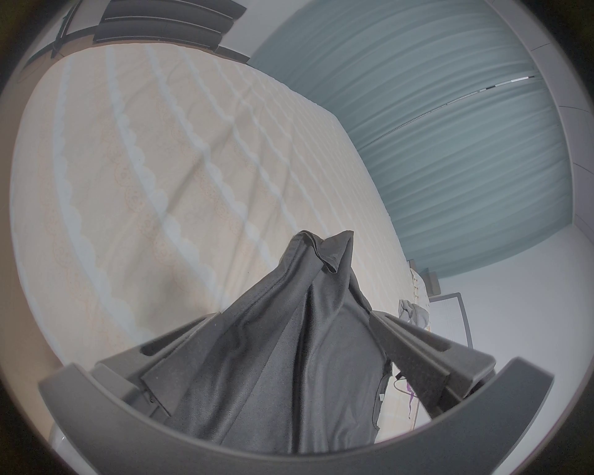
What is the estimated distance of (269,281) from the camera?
17.9 centimetres

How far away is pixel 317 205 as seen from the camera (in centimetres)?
32.0

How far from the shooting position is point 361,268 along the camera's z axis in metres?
0.39

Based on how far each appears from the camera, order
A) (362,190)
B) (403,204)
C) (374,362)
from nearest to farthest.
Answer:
(374,362) → (362,190) → (403,204)

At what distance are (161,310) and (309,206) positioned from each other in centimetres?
26.6

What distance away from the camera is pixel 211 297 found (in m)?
0.13

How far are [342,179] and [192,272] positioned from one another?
19.62 inches

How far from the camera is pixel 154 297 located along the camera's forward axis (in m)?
0.10

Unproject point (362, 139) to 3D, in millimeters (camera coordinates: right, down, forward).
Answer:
(590, -869, 1233)

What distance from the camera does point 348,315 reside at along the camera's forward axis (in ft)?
0.92

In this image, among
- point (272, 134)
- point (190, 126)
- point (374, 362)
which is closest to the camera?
point (190, 126)

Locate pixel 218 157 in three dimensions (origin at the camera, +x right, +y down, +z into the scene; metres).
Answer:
(-0.097, -0.100, 0.177)

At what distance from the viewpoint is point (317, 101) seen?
122.5 cm

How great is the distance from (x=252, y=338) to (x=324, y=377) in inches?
5.96

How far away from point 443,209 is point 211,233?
70.58 inches

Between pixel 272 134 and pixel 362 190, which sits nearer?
pixel 272 134

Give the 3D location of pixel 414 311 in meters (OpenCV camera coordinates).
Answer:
(0.528, 0.332, 0.577)

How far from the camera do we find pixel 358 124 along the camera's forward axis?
118.0cm

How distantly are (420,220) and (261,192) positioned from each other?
1.68m

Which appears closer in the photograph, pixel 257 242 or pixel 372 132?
pixel 257 242

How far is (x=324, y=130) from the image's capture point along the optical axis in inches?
23.31

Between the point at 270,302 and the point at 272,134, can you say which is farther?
the point at 272,134

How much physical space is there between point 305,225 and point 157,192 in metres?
0.21
